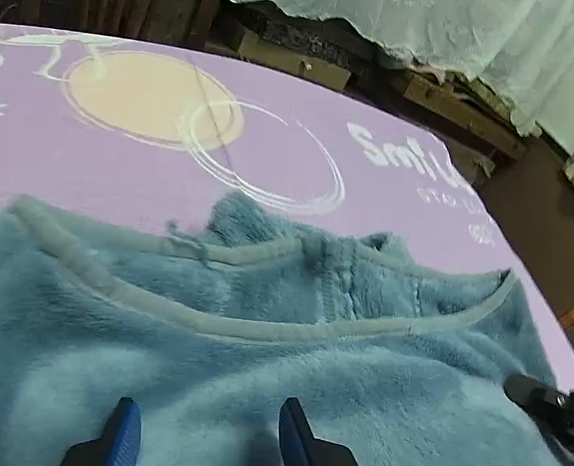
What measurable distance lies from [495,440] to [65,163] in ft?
0.910

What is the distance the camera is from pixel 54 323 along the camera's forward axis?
0.106 meters

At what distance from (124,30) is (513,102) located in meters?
1.274

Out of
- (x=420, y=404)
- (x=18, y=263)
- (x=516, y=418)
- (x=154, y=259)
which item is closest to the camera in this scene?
(x=18, y=263)

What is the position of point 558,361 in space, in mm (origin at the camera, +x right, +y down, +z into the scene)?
(321, 128, 393)

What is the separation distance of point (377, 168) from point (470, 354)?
275 mm

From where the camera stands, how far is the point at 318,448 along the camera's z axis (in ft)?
0.295

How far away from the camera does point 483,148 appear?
1.439 meters

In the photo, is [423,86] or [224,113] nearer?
[224,113]

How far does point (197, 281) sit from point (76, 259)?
4.7 cm

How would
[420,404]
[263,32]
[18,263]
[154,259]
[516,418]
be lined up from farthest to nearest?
[263,32]
[516,418]
[420,404]
[154,259]
[18,263]

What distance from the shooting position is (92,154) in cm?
23.7

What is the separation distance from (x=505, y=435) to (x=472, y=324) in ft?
0.230

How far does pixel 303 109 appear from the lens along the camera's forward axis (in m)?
0.454

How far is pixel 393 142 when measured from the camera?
0.538 metres

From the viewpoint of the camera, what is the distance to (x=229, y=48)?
1.031m

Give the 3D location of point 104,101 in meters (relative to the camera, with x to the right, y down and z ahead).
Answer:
(-0.134, -0.106, 0.288)

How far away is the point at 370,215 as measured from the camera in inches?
14.12

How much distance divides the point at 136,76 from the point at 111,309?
0.285 meters

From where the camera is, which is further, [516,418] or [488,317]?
[488,317]

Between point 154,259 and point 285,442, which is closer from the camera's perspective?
point 285,442

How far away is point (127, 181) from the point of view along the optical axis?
9.24 inches

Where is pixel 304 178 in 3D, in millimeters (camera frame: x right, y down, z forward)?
(15, -45, 343)
